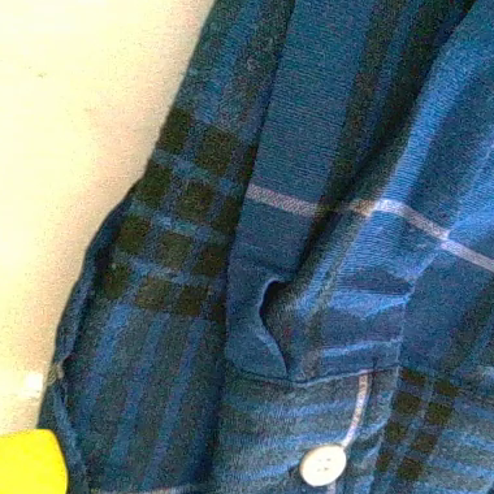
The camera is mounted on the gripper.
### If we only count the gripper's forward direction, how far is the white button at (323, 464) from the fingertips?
It's 2.4 cm.

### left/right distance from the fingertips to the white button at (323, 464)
It's 0.4 cm to the right.

